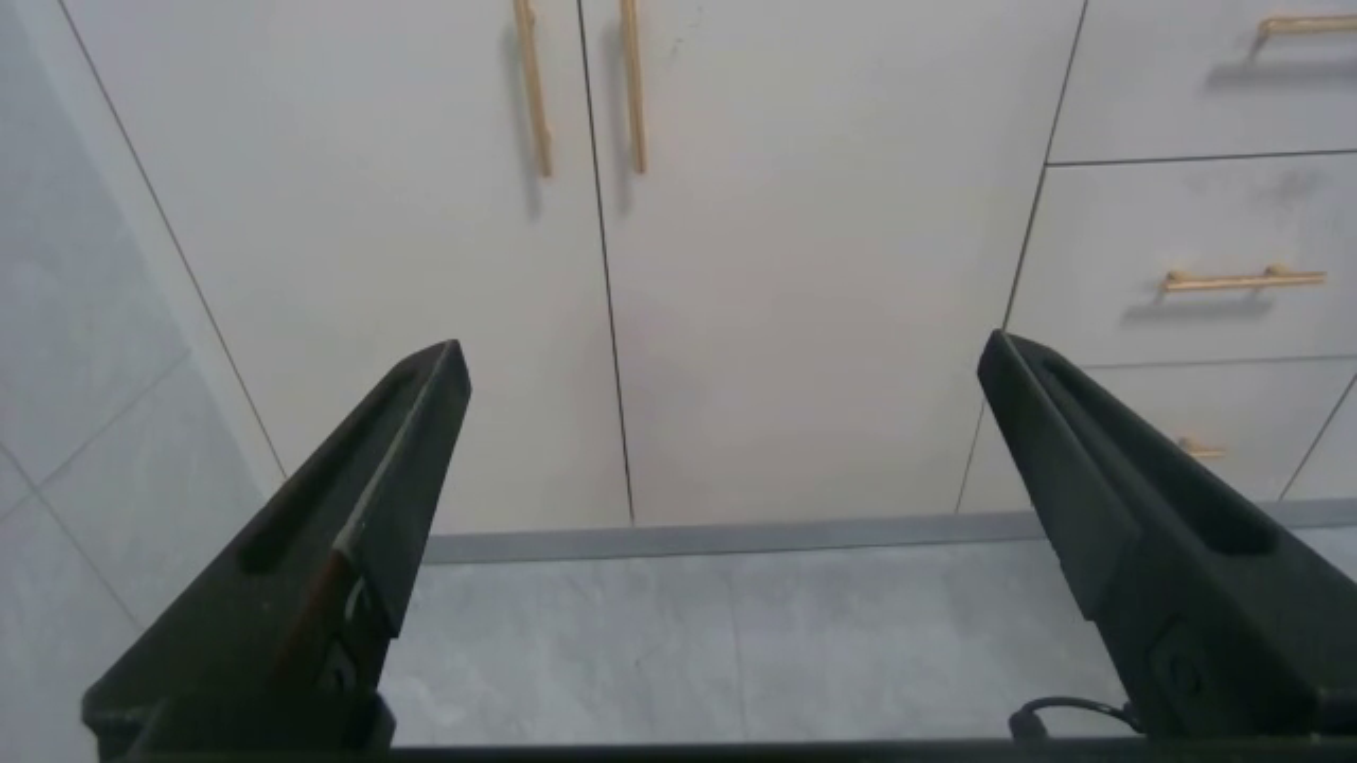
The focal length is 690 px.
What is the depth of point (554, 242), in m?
0.65
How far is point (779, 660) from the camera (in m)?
0.88
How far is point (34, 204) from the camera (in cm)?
53.4
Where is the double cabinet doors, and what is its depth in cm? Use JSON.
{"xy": [573, 257], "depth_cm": 66.1}
